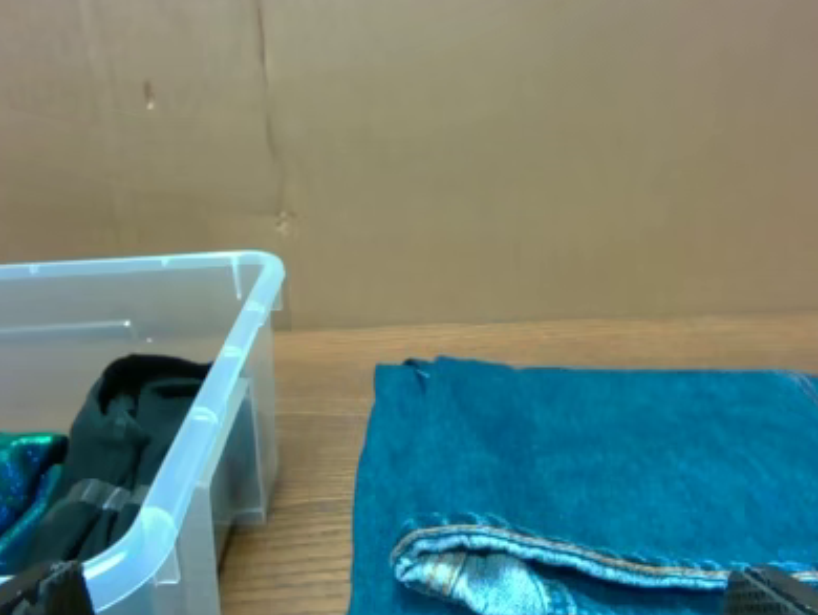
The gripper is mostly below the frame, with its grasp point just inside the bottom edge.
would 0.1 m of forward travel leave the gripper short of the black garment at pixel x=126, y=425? yes
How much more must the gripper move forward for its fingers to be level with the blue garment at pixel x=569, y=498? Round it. about 0.20 m
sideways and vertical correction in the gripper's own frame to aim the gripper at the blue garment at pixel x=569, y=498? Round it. 0.08 m to the right; 0.13 m down
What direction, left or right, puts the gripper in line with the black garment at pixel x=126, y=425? left
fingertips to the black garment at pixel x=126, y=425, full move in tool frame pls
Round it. 0.13 m to the left; 0.09 m down; 0.19 m forward
